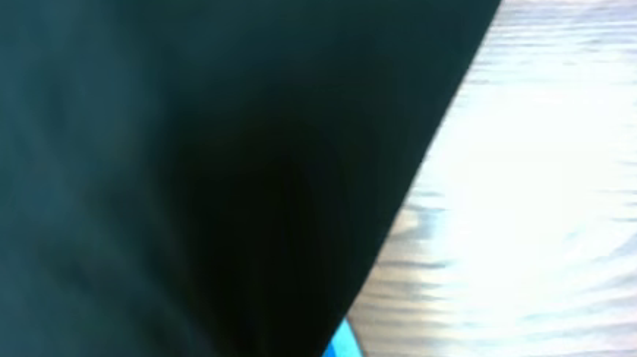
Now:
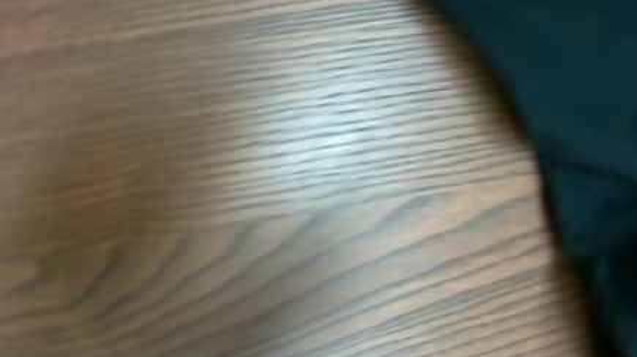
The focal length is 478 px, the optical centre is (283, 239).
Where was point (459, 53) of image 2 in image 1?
out of view
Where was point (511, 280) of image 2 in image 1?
out of view
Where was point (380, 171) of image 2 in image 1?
out of view
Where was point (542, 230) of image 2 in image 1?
out of view
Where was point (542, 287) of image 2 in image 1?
out of view
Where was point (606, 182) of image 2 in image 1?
out of view
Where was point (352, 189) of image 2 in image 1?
out of view
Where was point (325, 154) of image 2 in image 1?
out of view
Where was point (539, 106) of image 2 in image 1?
out of view
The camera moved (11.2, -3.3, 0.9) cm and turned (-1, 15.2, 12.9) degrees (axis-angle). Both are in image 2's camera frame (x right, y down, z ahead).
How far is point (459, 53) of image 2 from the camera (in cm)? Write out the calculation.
In image 1: out of view, so can't triangulate
Estimated depth ≈ 21.9 cm
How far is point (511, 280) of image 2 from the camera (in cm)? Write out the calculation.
In image 1: out of view, so can't triangulate
Estimated depth ≈ 24.0 cm
